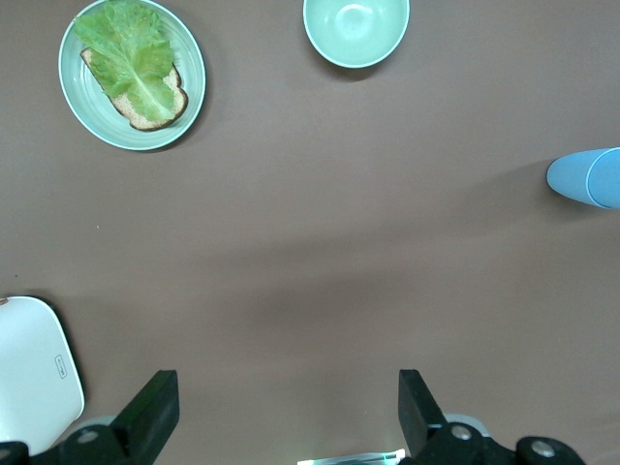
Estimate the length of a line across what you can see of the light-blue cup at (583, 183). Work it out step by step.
Physical size ≈ 6.9 cm
Endpoints: (583, 152), (583, 201)
Apparent size = 201 − 152 = 49 px
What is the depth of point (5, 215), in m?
0.576
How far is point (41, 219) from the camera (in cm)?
57.8
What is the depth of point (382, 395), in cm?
65.0
